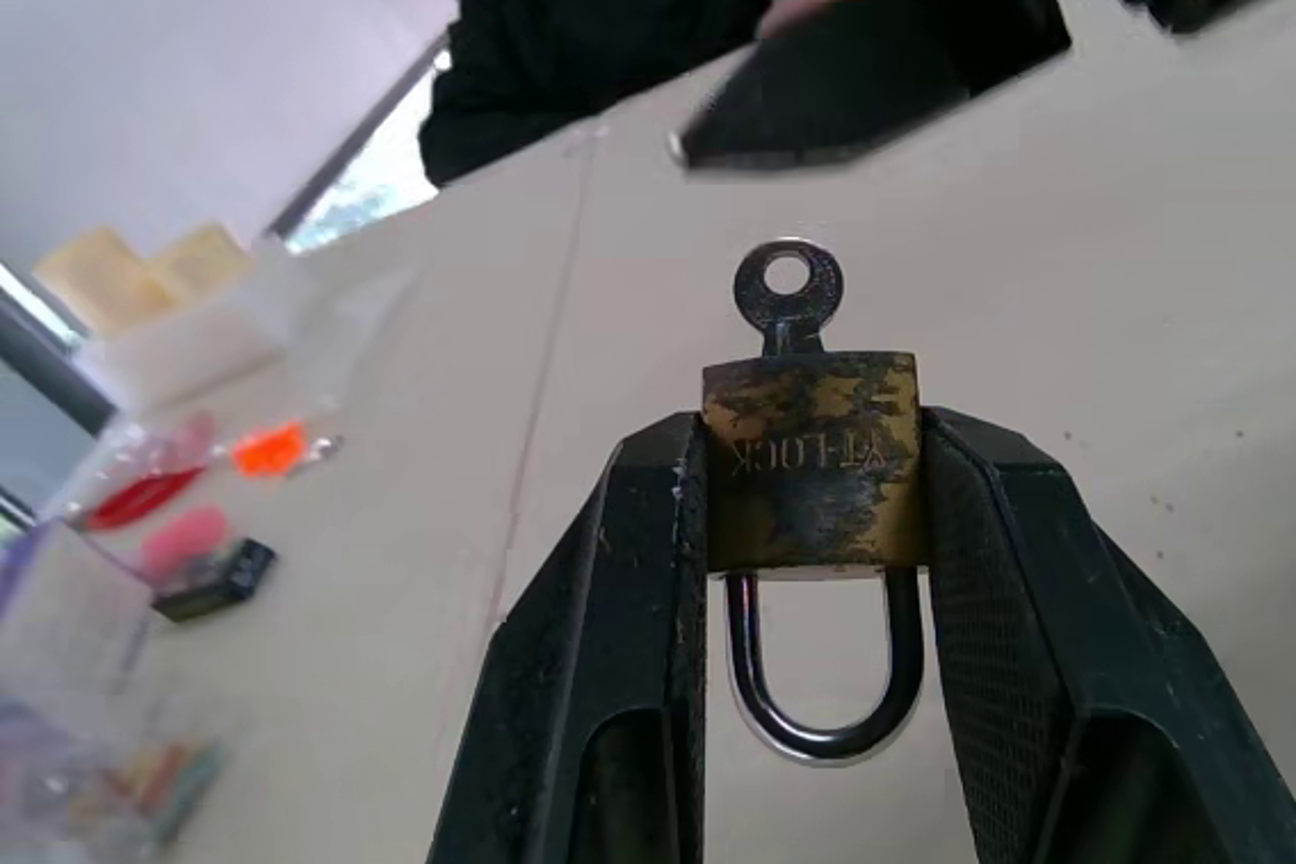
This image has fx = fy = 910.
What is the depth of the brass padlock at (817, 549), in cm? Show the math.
Physical span ≈ 5.9 cm
Opposite edges: (807, 241), (824, 759)
Apparent span = √((824 − 807)² + (759 − 241)²) = 518 px
Depth = focal length × physical span / apparent span = 910 × 5.9 / 518 = 10.4 cm
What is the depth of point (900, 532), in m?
0.093
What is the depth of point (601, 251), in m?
0.501
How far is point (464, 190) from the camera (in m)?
0.713
